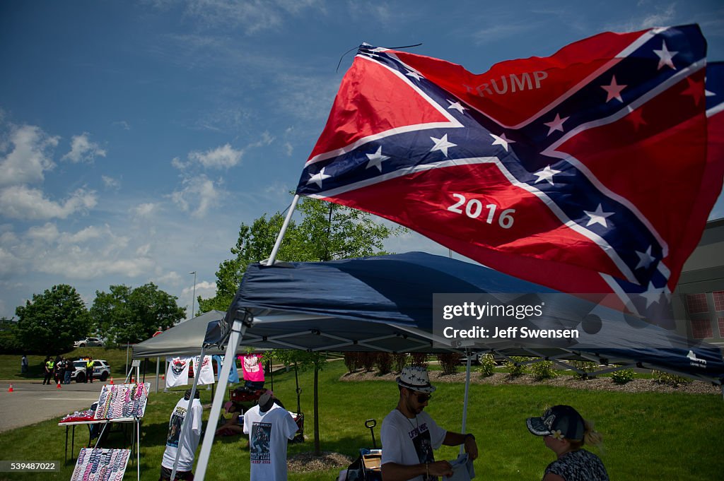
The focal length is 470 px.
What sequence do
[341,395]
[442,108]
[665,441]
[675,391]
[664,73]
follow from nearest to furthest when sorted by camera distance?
[664,73]
[442,108]
[665,441]
[675,391]
[341,395]

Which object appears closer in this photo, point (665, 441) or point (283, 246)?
point (665, 441)

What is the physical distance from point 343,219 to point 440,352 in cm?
556

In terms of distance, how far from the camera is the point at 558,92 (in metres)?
4.06

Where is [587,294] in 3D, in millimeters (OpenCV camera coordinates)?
(1831, 443, 3840)

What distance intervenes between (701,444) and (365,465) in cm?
701

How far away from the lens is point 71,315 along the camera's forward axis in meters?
50.7

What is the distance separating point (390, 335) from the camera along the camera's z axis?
550cm

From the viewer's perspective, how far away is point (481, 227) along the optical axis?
3.92m

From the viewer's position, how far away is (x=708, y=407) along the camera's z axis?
10.1 meters

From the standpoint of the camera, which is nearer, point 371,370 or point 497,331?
point 497,331

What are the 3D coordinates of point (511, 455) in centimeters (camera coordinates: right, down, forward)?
(310, 446, 980)

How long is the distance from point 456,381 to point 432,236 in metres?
14.8

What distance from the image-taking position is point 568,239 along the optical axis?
12.1ft

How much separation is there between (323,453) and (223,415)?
7597 mm

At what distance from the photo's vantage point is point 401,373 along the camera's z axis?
4.17 m

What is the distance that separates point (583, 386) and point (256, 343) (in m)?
11.0

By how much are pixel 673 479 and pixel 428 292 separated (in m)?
7.16

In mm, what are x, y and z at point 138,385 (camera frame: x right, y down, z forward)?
(-4946, 3214, 10469)

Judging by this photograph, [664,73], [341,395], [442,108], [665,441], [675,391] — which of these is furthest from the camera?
[341,395]

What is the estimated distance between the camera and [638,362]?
3.90 meters

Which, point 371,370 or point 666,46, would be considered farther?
point 371,370

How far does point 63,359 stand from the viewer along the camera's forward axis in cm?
3881
